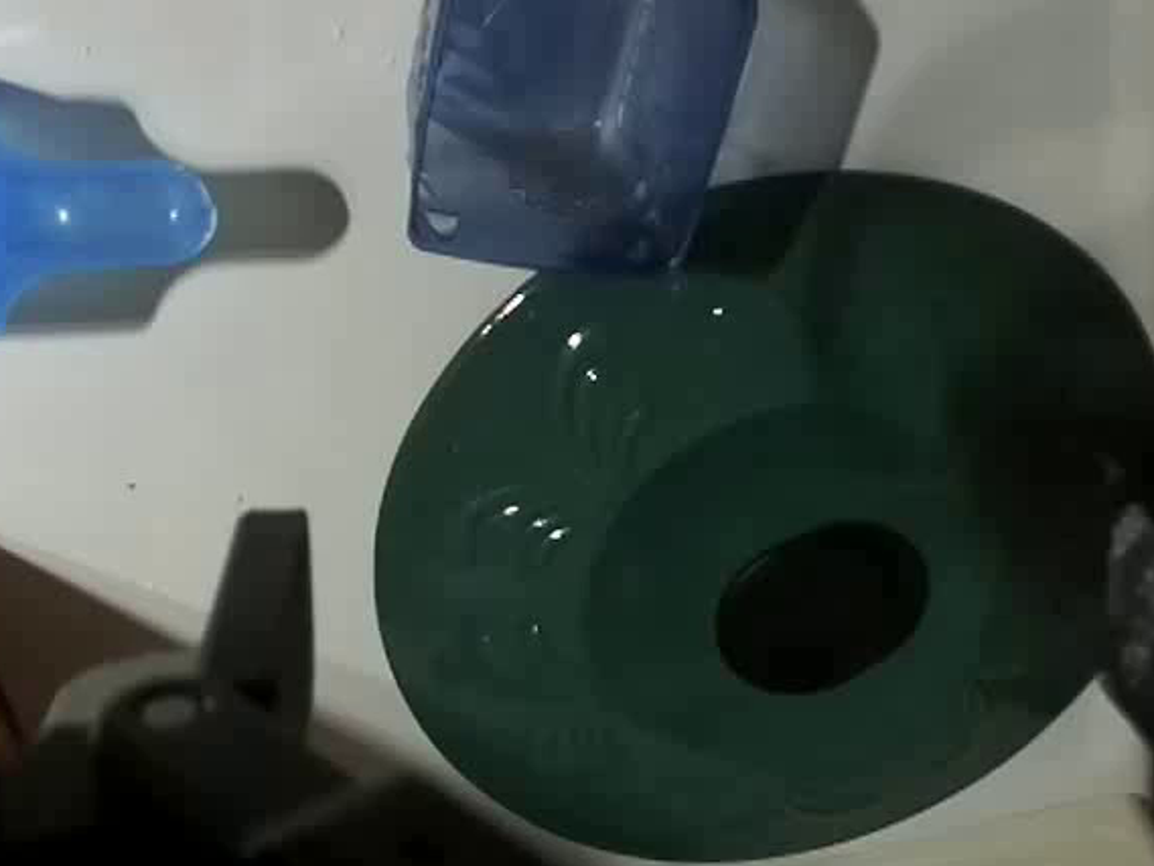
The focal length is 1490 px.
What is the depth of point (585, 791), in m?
0.488
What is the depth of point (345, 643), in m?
0.457
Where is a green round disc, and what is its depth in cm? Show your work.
Location: (765, 469)
Opposite edges: (407, 697), (1147, 340)
Span in pixels = sqrt((1147 - 407)^2 + (697 - 340)^2) = 822 px
True span: about 24.5 cm
Depth = focal length * true span / span in pixels = 1490 * 24.5 / 822 = 44.4 cm
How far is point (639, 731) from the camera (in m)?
0.477
